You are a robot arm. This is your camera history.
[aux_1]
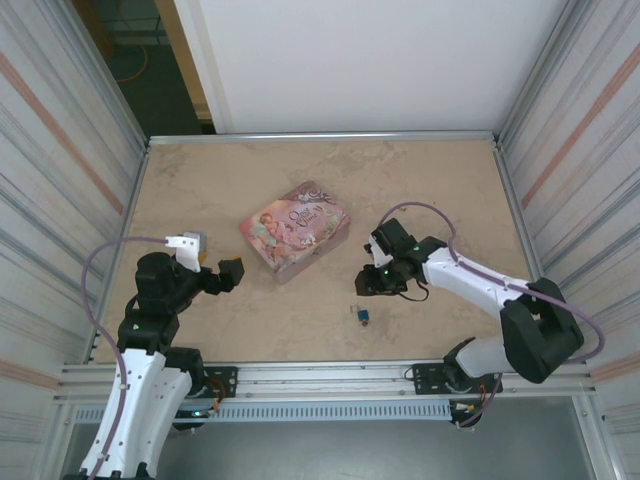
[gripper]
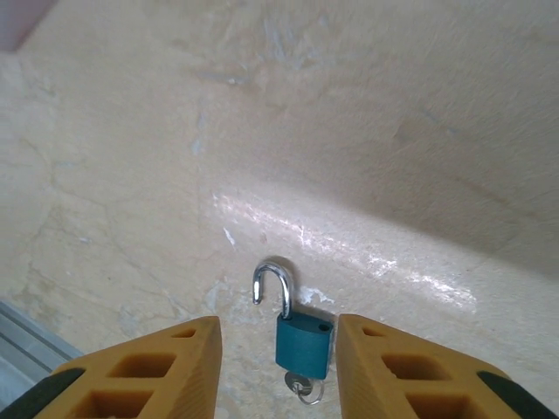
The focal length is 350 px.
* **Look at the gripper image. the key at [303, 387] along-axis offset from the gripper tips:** 39 mm
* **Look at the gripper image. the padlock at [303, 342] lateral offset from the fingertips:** right 10 mm
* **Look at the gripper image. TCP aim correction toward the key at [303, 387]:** right 11 mm, down 78 mm
